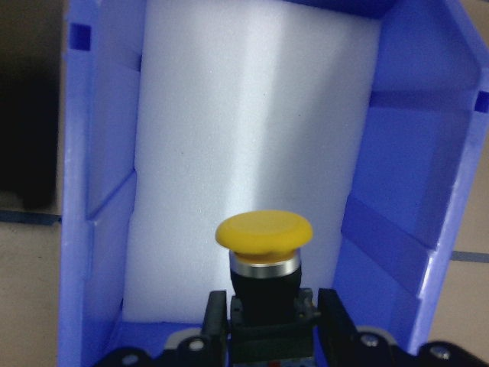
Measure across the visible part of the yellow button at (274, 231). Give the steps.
Actual size ≈ 4.0 cm
Endpoints: (215, 235), (311, 230)
Apparent size = √((311 − 215)² + (235 − 230)²) = 96 px
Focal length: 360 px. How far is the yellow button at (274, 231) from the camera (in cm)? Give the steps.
Distance = focal length × actual size ÷ apparent size = 360 × 4.0 ÷ 96 = 15.0 cm
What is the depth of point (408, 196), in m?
0.222
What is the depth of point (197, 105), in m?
0.264
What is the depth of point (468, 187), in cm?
18.8
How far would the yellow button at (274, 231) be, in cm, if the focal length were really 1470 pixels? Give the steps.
Distance = focal length × actual size ÷ apparent size = 1470 × 4.0 ÷ 96 = 61.2 cm
